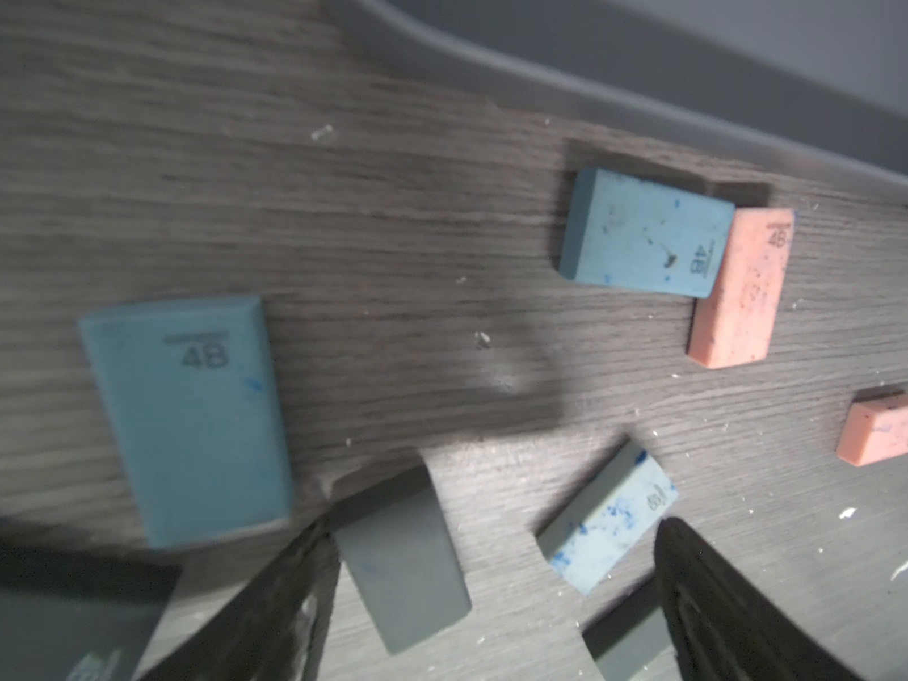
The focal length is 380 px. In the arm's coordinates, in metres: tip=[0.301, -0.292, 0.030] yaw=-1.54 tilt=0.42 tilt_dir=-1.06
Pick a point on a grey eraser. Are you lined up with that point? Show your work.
Grey eraser: at (402, 566)
Spot straight below the gripper: (471, 504)
Offset right in the image ≈ -0.021 m
Offset up in the image ≈ -0.005 m
Image right, in the arm's axes = (cos(yaw), sin(yaw)) = (cos(-1.54), sin(-1.54)) = (0.031, -1.000)
Image up, in the arm's axes = (-sin(yaw), cos(yaw)) = (1.000, 0.031)
Move = offset right × image right + offset up × image up = -0.021 × (0.031, -1.000) + (-0.005) × (1.000, 0.031) = (-0.006, 0.021) m
Goal = tip + move = (0.301, -0.292) + (-0.006, 0.021) = (0.295, -0.271) m
Length of the move = √((-0.006)² + 0.021²) = 0.022 m
Lined up (within 0.02 m)? 0.022 ≥ 0.02, so no
